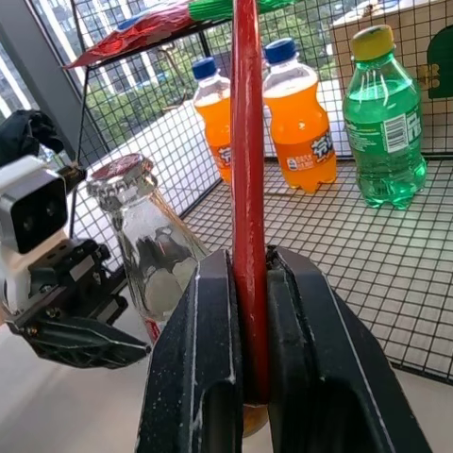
Query: Toward the bottle: must the red handle shift left or right in the frame?
A: left
B: right
Result: B: right
Query: Which way does the red handle need to move relative to the camera to reach the bottle, farther or closer?
A: farther
B: closer
Result: A: farther
